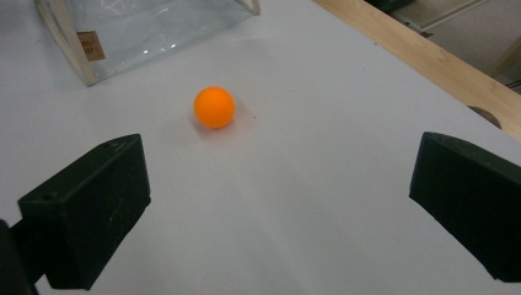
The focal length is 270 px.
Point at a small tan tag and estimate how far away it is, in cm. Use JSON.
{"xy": [90, 43], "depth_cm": 27.9}
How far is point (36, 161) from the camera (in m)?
0.250
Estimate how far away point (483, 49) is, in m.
1.513
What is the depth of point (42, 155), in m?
0.254
